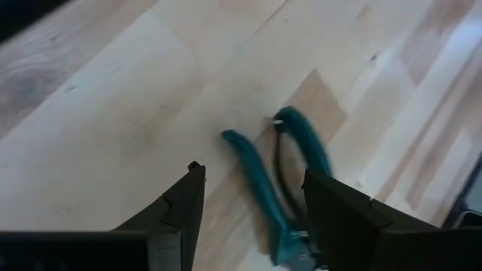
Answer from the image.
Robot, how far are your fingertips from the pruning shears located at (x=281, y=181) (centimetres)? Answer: Around 4.6 centimetres, I'd say.
